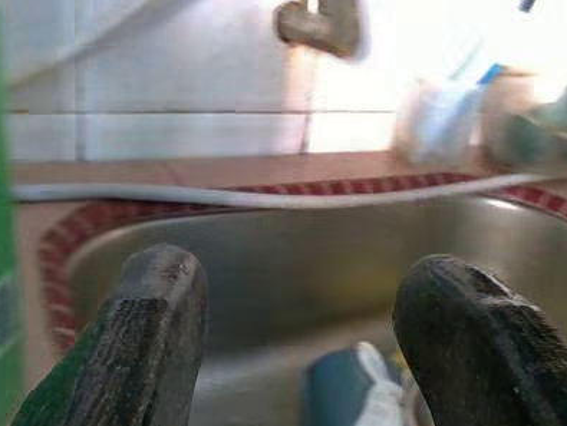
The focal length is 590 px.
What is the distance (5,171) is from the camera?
0.166 m

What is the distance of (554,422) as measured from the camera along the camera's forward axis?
0.062 meters

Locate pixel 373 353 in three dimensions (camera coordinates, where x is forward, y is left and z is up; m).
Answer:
(0.397, -0.062, -0.096)

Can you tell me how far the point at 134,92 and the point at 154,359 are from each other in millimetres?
374

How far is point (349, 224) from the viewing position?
0.444 meters

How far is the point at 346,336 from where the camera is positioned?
48.5 cm

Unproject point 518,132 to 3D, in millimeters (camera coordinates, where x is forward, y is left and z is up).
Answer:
(499, -198, 68)

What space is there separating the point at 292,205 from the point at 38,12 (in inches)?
8.16

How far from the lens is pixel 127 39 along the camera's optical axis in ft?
1.303

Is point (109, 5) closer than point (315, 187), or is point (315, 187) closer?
point (109, 5)

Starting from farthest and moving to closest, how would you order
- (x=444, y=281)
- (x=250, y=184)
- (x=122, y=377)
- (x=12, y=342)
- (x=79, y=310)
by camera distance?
1. (x=250, y=184)
2. (x=79, y=310)
3. (x=12, y=342)
4. (x=444, y=281)
5. (x=122, y=377)

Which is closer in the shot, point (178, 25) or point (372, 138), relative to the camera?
point (178, 25)

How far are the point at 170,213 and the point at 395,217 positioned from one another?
0.184 metres

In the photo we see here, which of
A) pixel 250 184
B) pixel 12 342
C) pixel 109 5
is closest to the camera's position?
pixel 12 342

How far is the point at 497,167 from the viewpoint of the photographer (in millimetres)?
517

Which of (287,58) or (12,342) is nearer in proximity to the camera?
(12,342)

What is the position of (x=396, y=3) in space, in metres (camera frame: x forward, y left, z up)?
(0.491, -0.094, 0.175)

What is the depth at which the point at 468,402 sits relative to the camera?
0.259 feet

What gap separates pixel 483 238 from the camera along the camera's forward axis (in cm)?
50.3

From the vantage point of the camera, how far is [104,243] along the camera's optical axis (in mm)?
339

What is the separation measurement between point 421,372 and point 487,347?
0.083 feet

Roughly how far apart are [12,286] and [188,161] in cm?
27.9

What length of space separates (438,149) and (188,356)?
0.449 m
